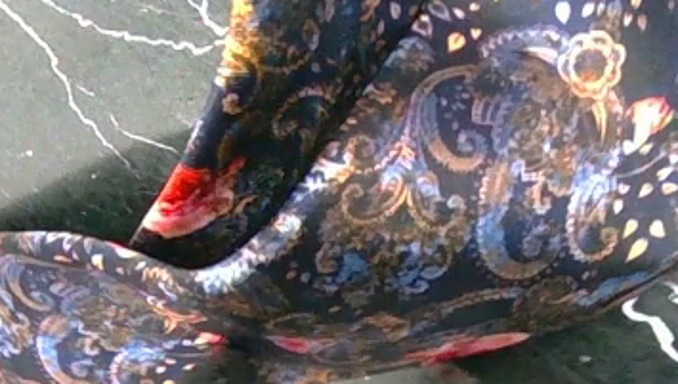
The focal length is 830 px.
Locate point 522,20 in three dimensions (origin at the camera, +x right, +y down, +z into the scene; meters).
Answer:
(0.026, -0.024, 0.118)

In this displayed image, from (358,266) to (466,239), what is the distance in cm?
1.6

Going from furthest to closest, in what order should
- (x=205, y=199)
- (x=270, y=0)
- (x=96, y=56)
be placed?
(x=96, y=56) > (x=205, y=199) > (x=270, y=0)

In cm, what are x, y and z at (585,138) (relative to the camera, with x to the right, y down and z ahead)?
(3.5, -0.7, 11.8)

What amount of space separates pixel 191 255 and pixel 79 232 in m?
0.040

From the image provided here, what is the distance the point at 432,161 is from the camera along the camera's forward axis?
11.9 cm

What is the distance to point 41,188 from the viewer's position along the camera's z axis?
15.9 cm

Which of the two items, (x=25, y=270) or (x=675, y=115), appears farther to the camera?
(x=25, y=270)

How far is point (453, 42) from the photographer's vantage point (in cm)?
11.9

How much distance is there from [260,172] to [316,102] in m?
0.013

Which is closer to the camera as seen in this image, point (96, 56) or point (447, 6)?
point (447, 6)

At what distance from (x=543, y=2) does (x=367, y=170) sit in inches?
1.32

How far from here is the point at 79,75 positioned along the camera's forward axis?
0.149m

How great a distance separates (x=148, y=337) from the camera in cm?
13.8

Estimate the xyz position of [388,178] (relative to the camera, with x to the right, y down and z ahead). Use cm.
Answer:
(0.7, -0.2, 11.9)

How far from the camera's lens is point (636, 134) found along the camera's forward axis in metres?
0.117

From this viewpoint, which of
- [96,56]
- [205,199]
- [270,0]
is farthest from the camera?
[96,56]

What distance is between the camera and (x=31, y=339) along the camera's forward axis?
0.149 meters

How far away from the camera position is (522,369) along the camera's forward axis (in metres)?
0.144

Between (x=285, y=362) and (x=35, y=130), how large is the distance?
0.064 metres

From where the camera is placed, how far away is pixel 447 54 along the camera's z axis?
11.9cm

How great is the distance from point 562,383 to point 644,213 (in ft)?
0.130
